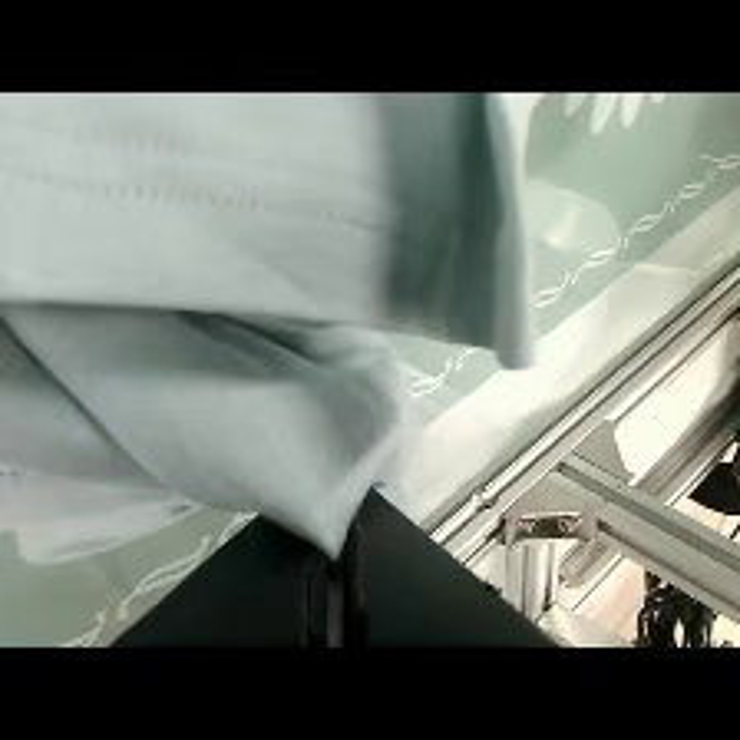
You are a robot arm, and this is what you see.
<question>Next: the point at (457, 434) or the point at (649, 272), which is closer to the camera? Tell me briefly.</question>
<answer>Closer: the point at (457, 434)</answer>
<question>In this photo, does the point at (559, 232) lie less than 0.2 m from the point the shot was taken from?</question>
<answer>No</answer>
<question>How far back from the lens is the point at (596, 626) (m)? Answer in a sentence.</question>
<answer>The point at (596, 626) sits about 0.456 m away.</answer>
